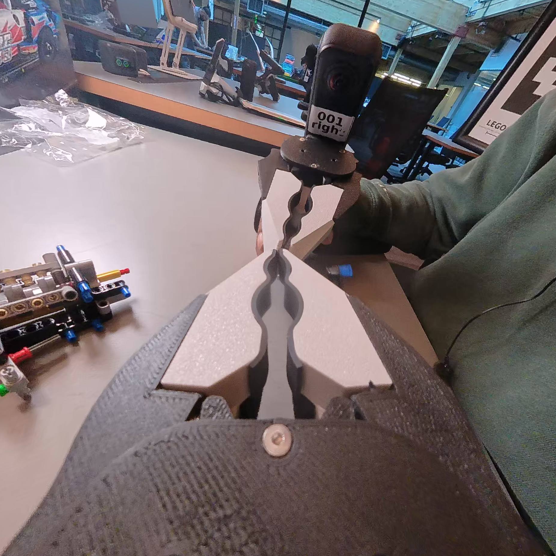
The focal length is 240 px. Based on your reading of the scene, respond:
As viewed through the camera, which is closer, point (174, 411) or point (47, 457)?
point (174, 411)

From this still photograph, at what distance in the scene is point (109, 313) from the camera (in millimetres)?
192

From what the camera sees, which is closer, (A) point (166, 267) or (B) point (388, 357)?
(B) point (388, 357)

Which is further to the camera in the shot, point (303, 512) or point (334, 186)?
point (334, 186)

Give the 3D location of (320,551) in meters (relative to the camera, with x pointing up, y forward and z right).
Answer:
(-0.042, 0.038, 0.007)

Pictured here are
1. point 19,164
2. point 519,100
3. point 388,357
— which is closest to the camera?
point 388,357

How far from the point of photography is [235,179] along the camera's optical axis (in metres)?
0.469

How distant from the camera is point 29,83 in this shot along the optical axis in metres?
0.426

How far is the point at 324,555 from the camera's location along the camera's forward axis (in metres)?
0.038

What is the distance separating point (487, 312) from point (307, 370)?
0.804 feet

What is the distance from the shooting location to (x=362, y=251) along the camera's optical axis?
366mm

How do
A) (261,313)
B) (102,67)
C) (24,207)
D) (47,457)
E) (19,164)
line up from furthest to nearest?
(102,67) > (19,164) > (24,207) > (47,457) > (261,313)

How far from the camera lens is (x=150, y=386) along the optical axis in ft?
0.212

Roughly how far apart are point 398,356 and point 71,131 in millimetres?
572

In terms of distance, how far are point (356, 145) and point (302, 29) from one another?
575.9 cm

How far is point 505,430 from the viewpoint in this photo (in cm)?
17.8

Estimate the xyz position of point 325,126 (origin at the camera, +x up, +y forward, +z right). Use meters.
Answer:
(0.142, 0.224, 0.044)

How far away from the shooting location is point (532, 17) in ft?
14.031

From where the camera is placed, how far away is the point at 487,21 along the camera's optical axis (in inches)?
186.72

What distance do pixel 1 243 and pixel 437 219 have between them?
0.511 meters

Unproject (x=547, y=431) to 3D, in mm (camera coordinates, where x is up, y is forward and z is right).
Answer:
(-99, 158, 174)

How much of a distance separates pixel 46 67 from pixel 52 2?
0.103 m

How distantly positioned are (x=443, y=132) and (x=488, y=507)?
5.920 metres
